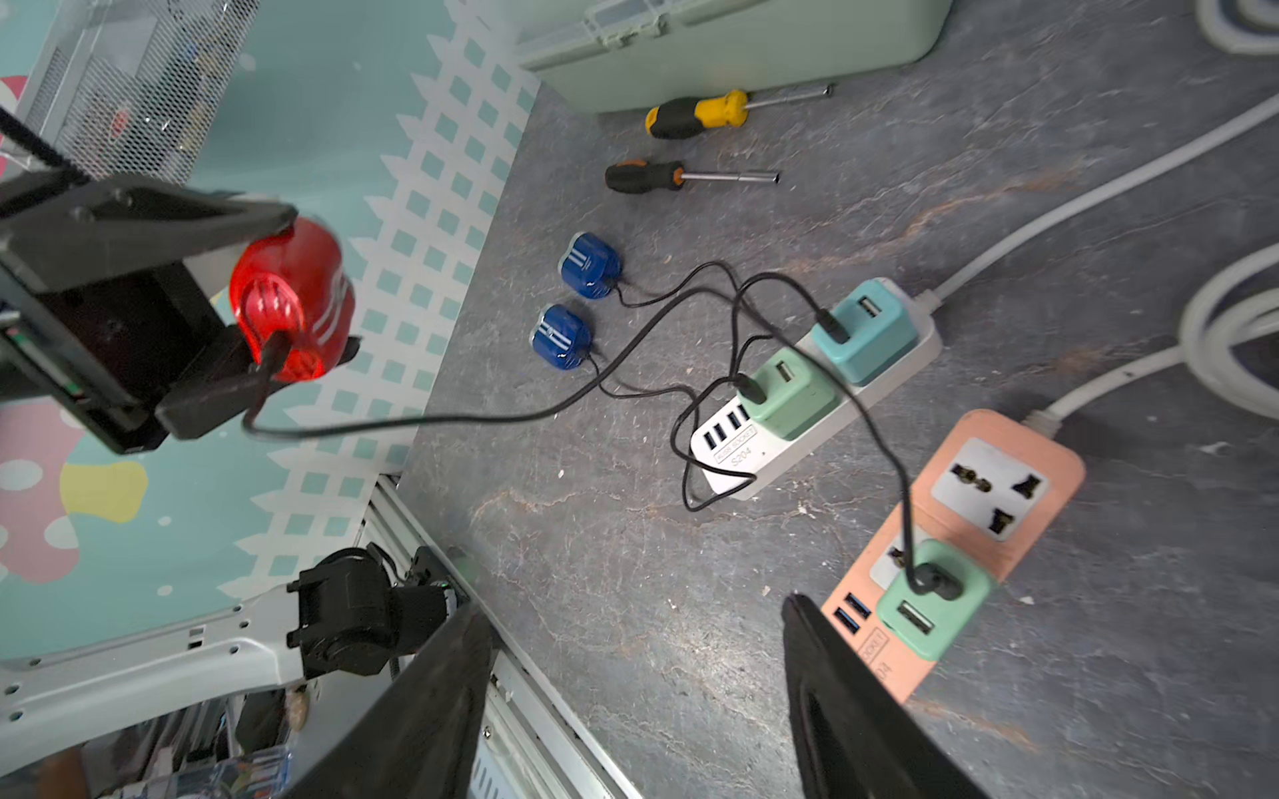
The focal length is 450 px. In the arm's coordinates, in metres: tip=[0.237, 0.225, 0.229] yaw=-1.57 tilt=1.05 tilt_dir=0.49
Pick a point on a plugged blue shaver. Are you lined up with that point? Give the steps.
Plugged blue shaver: at (593, 262)
Going straight down, the gripper lands at: (863, 616)
Offset right in the image ≈ -0.195 m
Offset up in the image ≈ 0.296 m
Image right, in the arm's axes = (cos(yaw), sin(yaw)) = (cos(-1.57), sin(-1.57)) = (0.001, -1.000)
Image up, in the arm's axes = (-sin(yaw), cos(yaw)) = (1.000, 0.001)
Move = offset right × image right + offset up × image up = -0.195 × (0.001, -1.000) + 0.296 × (1.000, 0.001) = (0.296, 0.195) m
Target = tip + move = (0.237, 0.225) + (0.296, 0.195) = (0.533, 0.420) m
Length of the move = √(0.296² + 0.195²) = 0.354 m
Lined up (within 0.02 m)? 0.354 ≥ 0.02, so no
